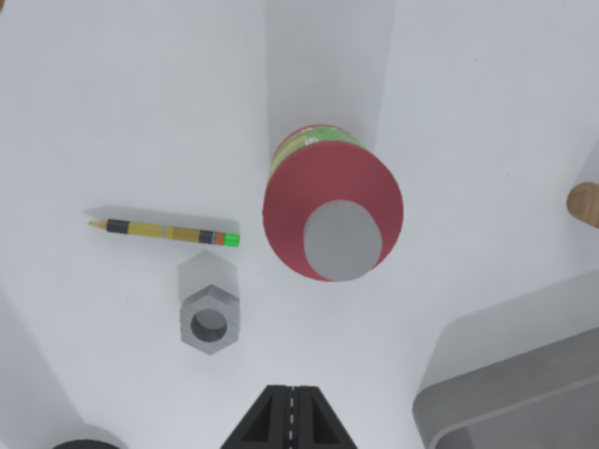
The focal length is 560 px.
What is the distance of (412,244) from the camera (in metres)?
0.386

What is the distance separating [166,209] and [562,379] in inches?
11.15

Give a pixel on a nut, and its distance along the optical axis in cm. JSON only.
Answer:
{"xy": [205, 334], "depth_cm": 38.9}

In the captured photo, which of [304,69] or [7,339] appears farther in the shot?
[7,339]

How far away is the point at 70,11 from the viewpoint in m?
0.344

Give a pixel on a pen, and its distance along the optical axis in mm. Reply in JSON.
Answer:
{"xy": [166, 232], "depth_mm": 371}

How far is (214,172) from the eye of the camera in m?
0.371

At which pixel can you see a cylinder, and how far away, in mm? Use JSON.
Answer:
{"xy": [585, 202], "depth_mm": 357}

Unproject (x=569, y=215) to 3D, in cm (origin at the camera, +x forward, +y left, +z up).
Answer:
(38.3, -18.4, 0.6)

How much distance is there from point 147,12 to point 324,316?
231 mm

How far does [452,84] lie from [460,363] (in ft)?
0.649

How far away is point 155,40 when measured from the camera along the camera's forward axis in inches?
13.75

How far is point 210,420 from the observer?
16.44 inches

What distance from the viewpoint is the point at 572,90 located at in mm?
362

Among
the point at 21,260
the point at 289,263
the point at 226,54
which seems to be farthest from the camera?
the point at 21,260

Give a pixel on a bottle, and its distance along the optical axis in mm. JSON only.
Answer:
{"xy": [330, 191], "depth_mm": 235}

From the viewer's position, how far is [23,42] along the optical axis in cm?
34.8

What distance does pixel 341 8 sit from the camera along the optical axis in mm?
347

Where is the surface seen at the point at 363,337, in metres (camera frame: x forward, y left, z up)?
(0.403, -0.046, -0.081)

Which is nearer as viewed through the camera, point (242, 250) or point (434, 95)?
point (434, 95)

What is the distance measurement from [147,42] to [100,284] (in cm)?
16.6
